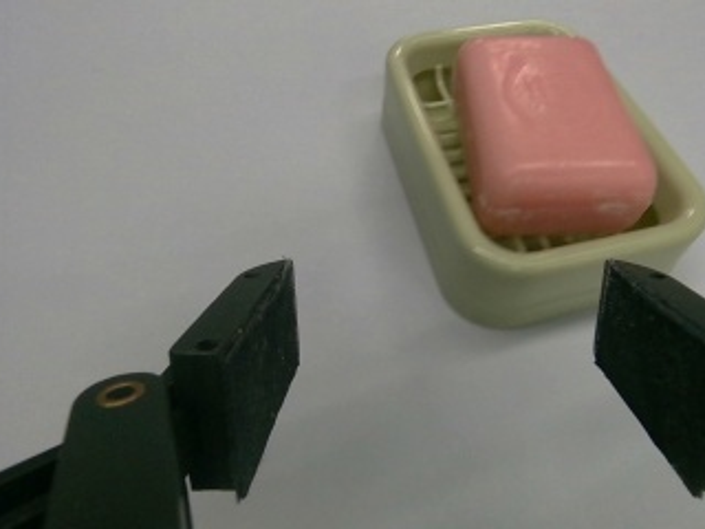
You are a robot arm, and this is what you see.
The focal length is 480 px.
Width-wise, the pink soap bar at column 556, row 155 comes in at 2.1 in.
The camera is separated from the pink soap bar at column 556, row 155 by 5.6 in.
